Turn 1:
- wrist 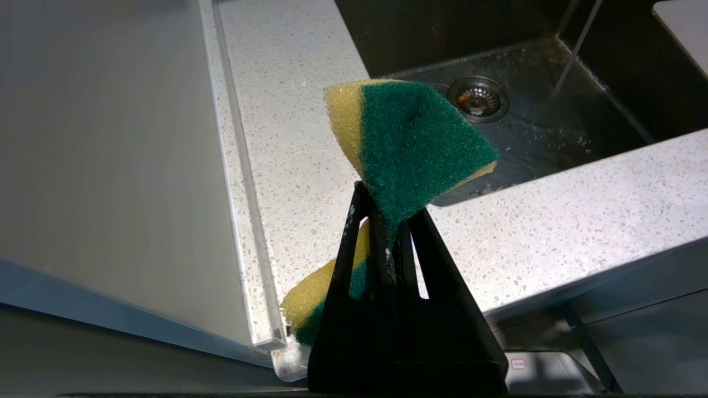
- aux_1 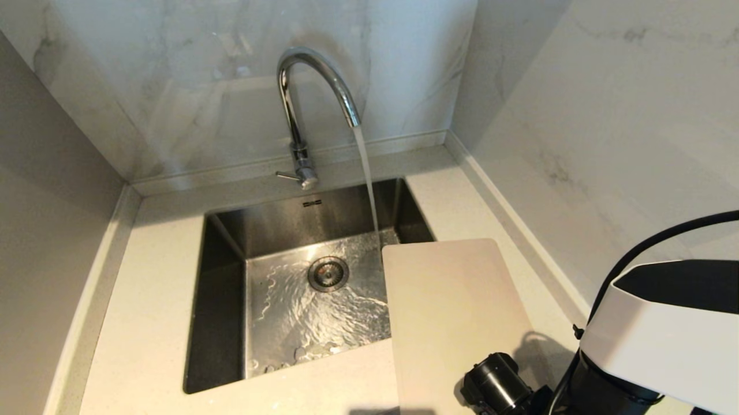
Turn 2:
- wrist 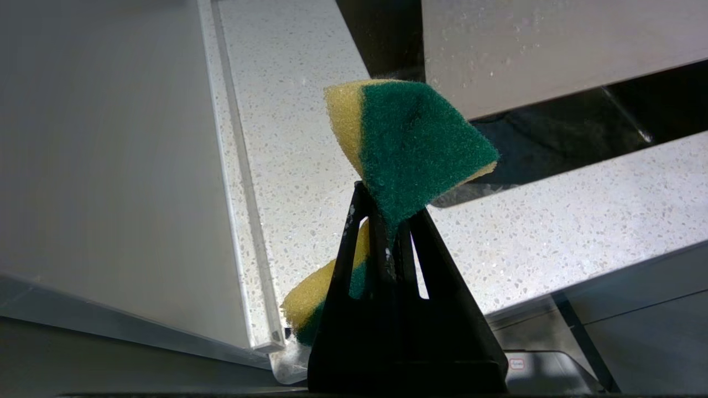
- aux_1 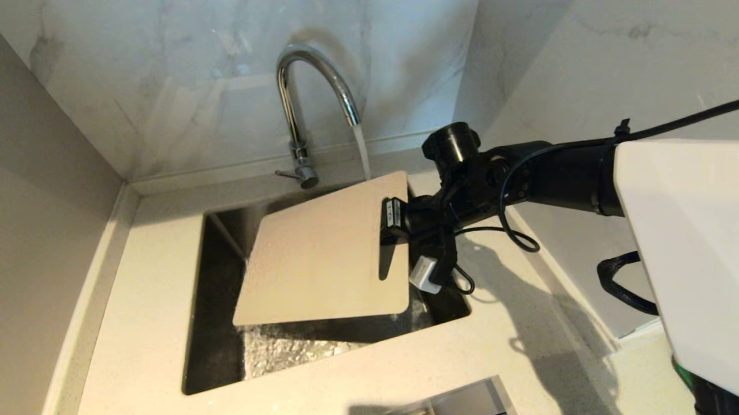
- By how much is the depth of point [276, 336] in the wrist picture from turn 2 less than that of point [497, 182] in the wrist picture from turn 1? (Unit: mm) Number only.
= 324
